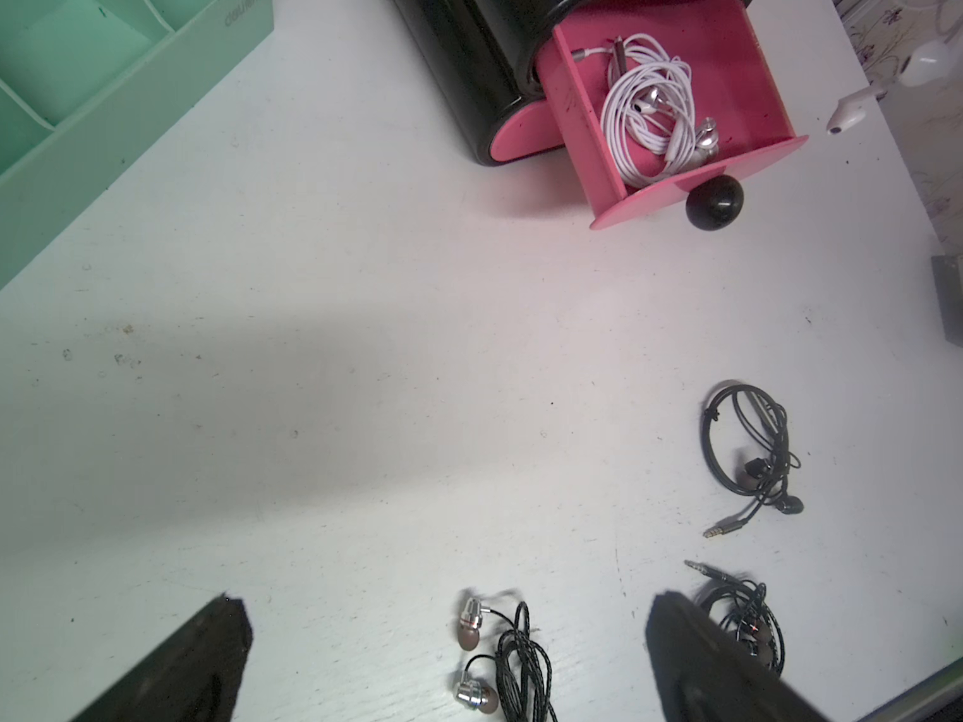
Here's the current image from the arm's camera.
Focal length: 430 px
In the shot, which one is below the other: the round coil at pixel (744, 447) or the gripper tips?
the gripper tips

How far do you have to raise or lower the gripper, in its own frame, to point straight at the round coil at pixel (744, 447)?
10.8 cm down

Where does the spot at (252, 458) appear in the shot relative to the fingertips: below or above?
above

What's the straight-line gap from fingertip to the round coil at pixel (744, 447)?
32.7 cm

